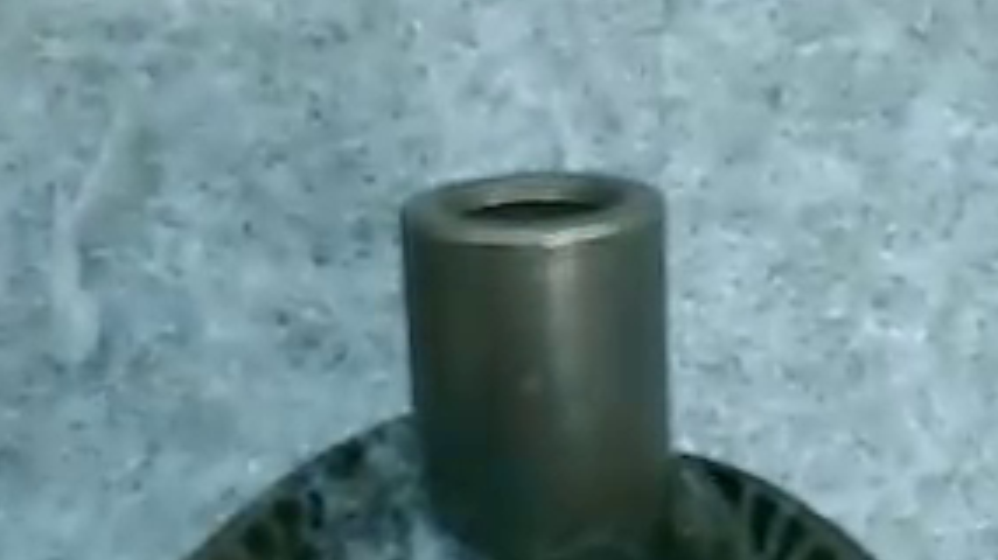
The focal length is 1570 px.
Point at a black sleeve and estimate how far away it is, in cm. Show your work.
Location: (534, 369)
Edges: (413, 398), (668, 385)
Span in the image = √((668 − 413)² + (398 − 385)²) = 255 px
Real span ≈ 1.7 cm
Distance from the camera = focal length × real span / span in the image = 1570 × 1.7 / 255 = 10.5 cm
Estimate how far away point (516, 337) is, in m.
0.10
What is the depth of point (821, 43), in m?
0.16
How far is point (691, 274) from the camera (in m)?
0.16
